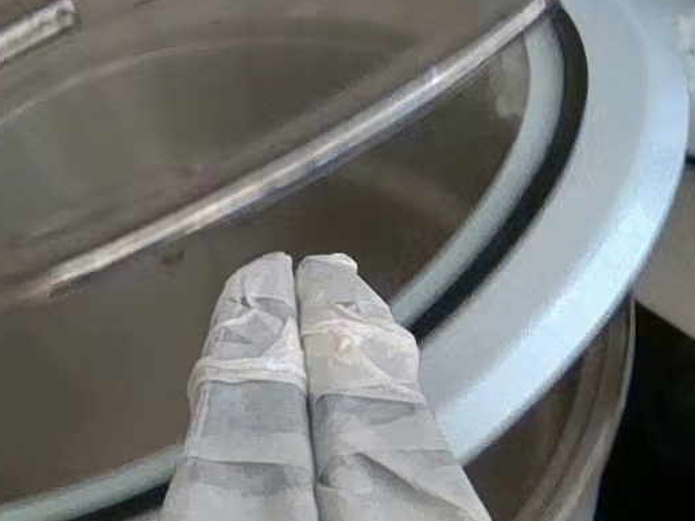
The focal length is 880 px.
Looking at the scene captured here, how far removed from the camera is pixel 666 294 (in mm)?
438

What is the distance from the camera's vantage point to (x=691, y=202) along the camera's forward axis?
47.0 cm

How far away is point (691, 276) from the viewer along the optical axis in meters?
0.44

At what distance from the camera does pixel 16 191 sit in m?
0.41
